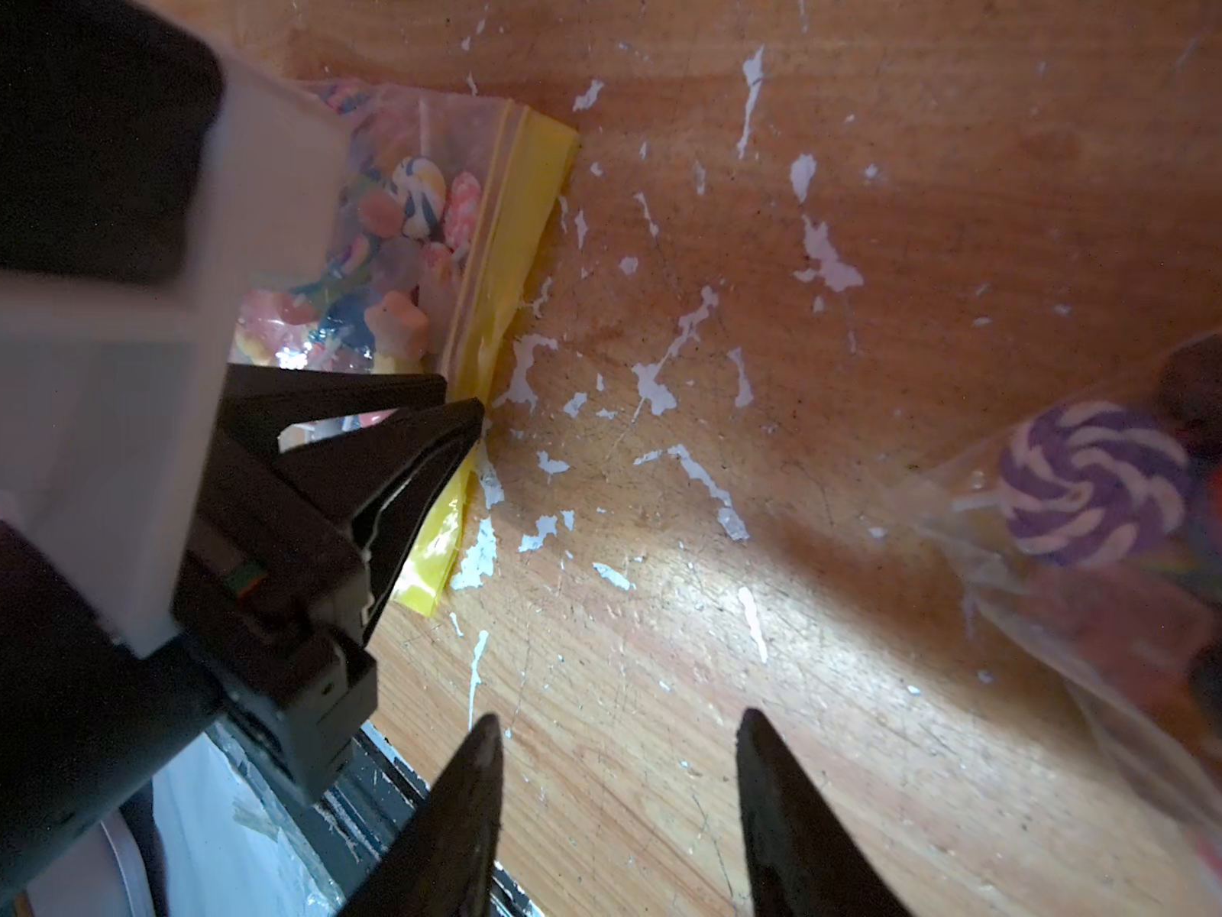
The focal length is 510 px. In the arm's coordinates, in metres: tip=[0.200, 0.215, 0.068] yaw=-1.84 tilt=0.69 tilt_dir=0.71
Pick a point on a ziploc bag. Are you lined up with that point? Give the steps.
Ziploc bag: at (1150, 529)
Where the gripper would land if lowered straight down: (743, 625)
Error right in the image ≈ 0.074 m
Error up in the image ≈ 0.039 m
Image right, in the arm's axes = (cos(yaw), sin(yaw)) = (cos(-1.84), sin(-1.84)) = (-0.266, -0.964)
Image up, in the arm's axes = (-sin(yaw), cos(yaw)) = (0.964, -0.266)
Move = error right * image right + error up * image up = 0.074 * (-0.266, -0.964) + 0.039 * (0.964, -0.266) = (0.018, -0.082) m
Goal = tip + move = (0.200, 0.215) + (0.018, -0.082) = (0.218, 0.133) m
Length of the move = sqrt(0.018^2 + (-0.082)^2) = 0.084 m
Lined up (within 0.02 m)? 0.084 >= 0.02, so no
